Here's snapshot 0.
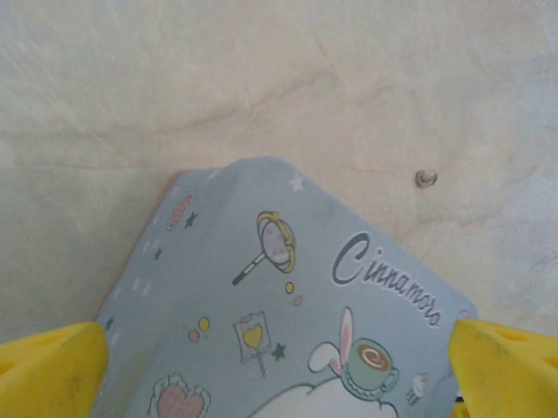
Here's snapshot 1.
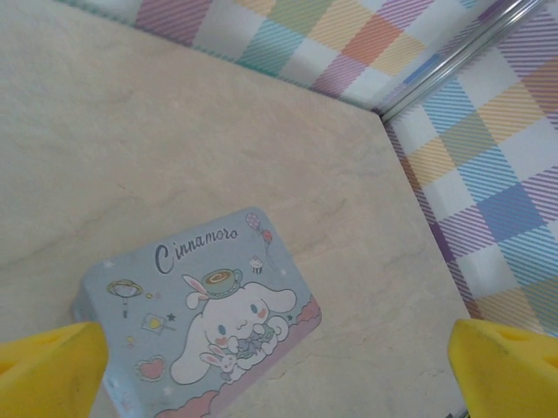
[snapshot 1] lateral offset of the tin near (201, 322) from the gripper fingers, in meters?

0.054 meters left

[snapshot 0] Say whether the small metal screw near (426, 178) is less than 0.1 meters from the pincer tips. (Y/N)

N

